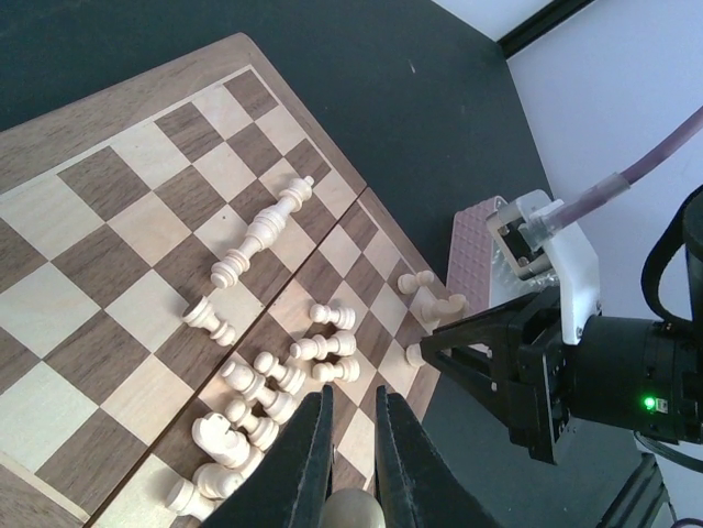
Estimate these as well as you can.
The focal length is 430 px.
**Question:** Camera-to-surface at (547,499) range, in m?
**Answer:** ~0.435 metres

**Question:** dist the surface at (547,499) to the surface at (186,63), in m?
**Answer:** ~0.501 metres

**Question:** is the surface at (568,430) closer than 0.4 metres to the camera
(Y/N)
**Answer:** Y

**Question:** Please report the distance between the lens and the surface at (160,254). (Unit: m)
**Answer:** ~0.219 metres

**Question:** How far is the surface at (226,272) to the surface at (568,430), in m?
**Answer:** ~0.197 metres

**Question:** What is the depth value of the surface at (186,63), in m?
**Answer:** ~0.264 metres

